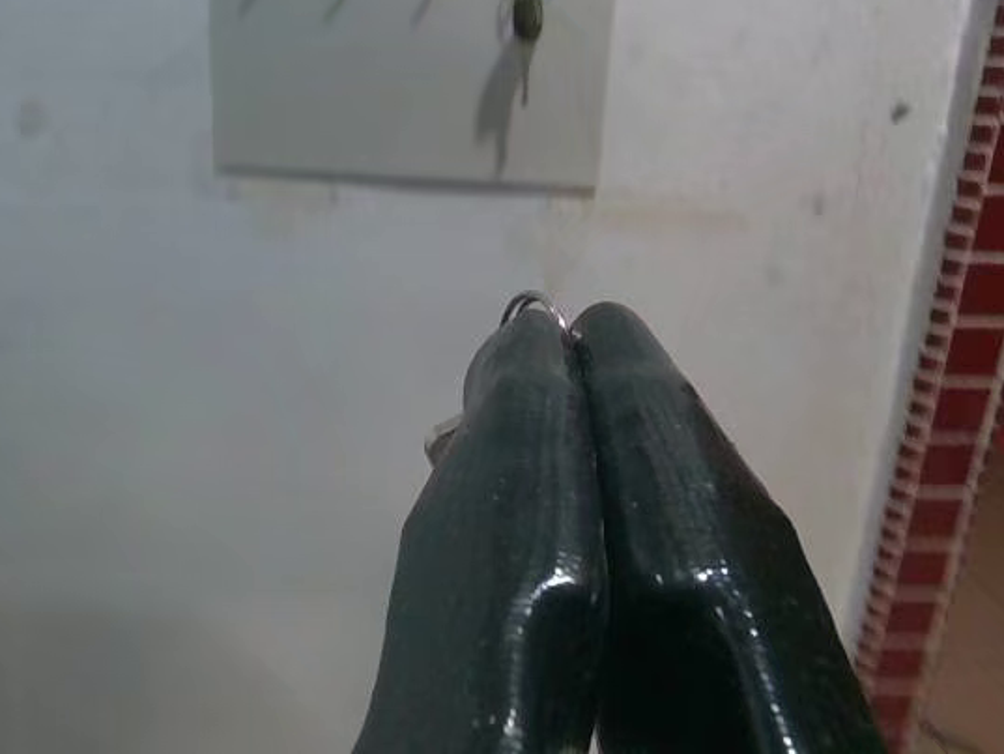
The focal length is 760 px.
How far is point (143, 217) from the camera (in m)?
0.586
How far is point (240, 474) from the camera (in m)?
0.645
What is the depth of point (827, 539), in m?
0.661
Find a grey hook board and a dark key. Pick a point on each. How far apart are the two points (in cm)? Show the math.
Grey hook board: pixel (410, 98), depth: about 55.6 cm
Dark key: pixel (528, 19), depth: about 53.2 cm
Gap across the image: about 9.8 cm
Depth gap = 55.6 - 53.2 = 2.4 cm
Straight-line distance = sqrt(gap across the image^2 + depth gap^2) = sqrt(9.8^2 + 2.4^2) = 10.1 cm
